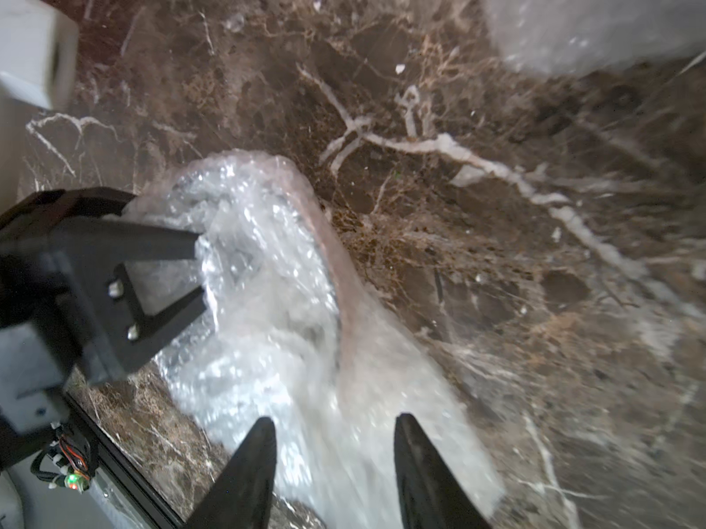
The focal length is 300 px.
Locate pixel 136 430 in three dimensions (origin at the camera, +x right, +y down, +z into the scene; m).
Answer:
(-0.240, 0.171, 0.312)

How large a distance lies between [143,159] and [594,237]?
0.940 feet

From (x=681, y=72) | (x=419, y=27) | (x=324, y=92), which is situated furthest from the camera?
(x=324, y=92)

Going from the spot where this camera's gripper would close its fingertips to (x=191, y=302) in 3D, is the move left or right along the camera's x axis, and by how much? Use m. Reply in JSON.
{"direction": "left", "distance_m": 0.074}

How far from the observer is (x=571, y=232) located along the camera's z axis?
12.4 centimetres

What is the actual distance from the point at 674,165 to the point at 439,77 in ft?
0.29

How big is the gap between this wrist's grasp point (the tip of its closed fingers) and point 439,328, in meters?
0.08

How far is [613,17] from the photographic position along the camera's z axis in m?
0.11

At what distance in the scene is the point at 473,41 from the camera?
0.12m

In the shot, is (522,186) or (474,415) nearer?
(522,186)

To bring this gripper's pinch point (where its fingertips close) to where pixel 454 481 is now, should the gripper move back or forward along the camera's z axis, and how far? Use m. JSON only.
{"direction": "back", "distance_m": 0.027}

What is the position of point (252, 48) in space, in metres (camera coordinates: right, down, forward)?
(-0.058, -0.116, 0.166)

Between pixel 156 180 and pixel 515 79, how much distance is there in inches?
9.43

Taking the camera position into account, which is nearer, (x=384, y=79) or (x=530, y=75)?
(x=530, y=75)

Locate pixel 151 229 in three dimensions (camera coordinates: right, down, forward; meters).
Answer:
(-0.086, -0.014, 0.121)

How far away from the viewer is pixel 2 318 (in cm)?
9.0

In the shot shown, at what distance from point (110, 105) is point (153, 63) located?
0.210 ft

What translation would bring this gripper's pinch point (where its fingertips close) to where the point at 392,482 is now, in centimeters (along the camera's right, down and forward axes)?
(2.6, 5.5, 6.0)

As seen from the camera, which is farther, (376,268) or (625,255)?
(376,268)

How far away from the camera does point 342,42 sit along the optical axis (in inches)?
5.72

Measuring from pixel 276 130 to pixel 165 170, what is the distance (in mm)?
106

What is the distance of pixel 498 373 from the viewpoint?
0.14 m

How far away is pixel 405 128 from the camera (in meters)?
0.14

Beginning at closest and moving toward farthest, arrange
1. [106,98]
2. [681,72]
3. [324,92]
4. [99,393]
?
[681,72], [324,92], [106,98], [99,393]

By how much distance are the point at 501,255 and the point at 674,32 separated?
0.08m

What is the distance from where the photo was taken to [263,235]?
12.0 centimetres

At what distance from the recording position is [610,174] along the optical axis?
116 mm
